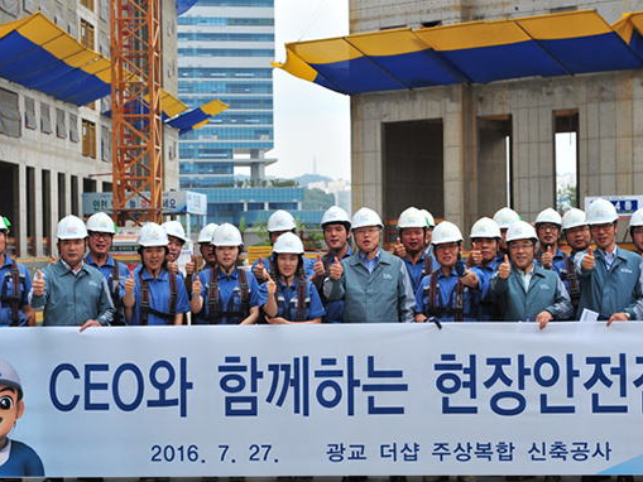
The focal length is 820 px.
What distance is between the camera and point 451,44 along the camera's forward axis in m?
33.0

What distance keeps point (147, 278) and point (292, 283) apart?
4.81ft

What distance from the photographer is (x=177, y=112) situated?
67.1 m

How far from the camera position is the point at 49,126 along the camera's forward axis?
51.7 metres

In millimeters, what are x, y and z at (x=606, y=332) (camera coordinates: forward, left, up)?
(6771, -2374, -762)

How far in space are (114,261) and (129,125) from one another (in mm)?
48945

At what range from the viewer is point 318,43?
33.7 m

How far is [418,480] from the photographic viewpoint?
23.1ft

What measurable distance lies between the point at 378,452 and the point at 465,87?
31932mm

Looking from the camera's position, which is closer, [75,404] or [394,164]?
[75,404]

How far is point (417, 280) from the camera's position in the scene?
831 cm

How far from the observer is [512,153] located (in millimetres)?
36026

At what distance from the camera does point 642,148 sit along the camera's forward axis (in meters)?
33.0

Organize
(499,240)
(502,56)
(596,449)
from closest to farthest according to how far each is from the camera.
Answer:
(596,449) < (499,240) < (502,56)

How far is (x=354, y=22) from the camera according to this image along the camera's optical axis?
1514 inches

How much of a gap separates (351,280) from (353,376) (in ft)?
3.26

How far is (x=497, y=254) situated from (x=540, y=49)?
83.5 ft

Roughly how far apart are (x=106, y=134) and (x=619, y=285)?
6047cm

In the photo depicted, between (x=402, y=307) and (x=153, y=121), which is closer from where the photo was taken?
(x=402, y=307)

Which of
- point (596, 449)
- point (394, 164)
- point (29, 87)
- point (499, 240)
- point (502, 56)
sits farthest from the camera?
point (29, 87)

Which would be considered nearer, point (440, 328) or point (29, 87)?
point (440, 328)

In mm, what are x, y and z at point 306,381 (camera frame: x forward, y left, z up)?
(6869, 127, -1186)

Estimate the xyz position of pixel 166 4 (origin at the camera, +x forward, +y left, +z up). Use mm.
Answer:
(75067, 14265, 21746)
